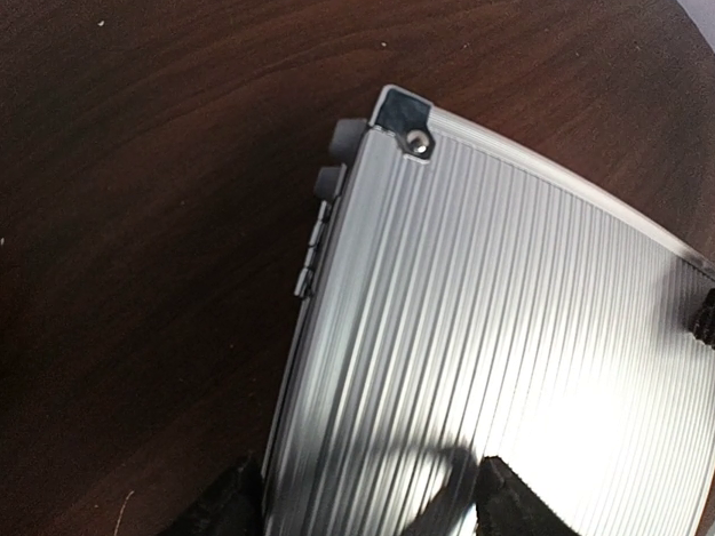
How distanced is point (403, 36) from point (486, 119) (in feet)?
0.209

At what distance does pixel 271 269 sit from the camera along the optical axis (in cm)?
14.9

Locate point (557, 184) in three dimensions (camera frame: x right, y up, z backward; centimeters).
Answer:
(6.0, 2.5, -10.3)

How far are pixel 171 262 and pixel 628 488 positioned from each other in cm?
18.6

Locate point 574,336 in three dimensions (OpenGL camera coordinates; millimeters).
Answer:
(60, -19, -94)

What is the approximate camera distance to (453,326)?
0.291 feet

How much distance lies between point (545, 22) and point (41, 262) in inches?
12.85

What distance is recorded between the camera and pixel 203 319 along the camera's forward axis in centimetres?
14.0

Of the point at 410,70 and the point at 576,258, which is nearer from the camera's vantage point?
the point at 576,258

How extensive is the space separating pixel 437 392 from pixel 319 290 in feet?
0.118

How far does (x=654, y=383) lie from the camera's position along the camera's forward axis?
97 mm

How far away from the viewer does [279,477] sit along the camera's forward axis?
0.252 feet

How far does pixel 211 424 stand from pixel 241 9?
0.648 ft

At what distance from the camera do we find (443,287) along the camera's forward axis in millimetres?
90

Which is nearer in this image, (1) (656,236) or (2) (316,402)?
(2) (316,402)

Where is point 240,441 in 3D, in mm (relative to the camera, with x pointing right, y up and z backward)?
(-46, -68, -135)

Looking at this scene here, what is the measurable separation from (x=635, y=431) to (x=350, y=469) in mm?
92

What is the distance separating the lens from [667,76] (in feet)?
0.802

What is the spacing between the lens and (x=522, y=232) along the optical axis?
0.097m

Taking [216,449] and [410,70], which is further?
[410,70]

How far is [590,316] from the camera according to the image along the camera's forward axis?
0.096m

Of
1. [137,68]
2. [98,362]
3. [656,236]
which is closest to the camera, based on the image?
[656,236]

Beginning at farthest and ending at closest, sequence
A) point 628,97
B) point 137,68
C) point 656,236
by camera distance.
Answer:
point 628,97, point 137,68, point 656,236
